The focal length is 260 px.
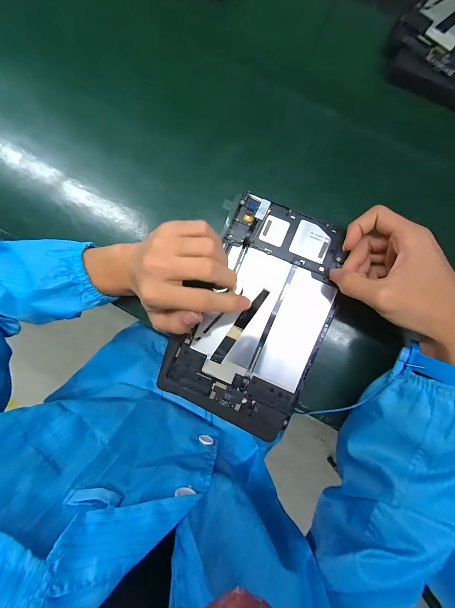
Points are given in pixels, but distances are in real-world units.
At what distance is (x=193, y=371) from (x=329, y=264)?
0.657 feet

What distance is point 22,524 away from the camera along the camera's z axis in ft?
0.570

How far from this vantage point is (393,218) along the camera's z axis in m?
0.243

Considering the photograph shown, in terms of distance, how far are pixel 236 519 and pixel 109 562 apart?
0.397ft

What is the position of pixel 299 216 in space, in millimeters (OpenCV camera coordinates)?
(85, -103, 306)

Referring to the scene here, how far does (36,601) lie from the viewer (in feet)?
0.443

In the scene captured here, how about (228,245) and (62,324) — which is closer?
(228,245)

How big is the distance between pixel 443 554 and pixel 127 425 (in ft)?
1.054

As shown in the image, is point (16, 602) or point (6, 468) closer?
point (16, 602)

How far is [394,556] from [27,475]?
32.3 centimetres

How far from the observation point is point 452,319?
0.217m

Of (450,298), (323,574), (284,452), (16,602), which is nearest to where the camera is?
(16,602)

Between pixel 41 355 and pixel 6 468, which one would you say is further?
pixel 41 355

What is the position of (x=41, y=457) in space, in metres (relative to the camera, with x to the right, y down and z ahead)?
(-0.152, 0.126, 0.212)

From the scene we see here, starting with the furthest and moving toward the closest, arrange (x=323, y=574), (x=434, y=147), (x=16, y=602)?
(x=434, y=147)
(x=323, y=574)
(x=16, y=602)

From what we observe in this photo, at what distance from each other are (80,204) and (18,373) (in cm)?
101.0

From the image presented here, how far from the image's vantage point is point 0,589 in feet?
0.428

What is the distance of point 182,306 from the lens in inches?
8.88

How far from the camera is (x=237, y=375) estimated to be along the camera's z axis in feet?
0.979

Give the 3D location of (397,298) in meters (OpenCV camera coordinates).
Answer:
(0.151, -0.005, 0.229)

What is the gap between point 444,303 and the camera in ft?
0.712

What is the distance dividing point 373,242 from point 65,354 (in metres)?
1.241

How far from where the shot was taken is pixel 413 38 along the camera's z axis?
1.034 feet
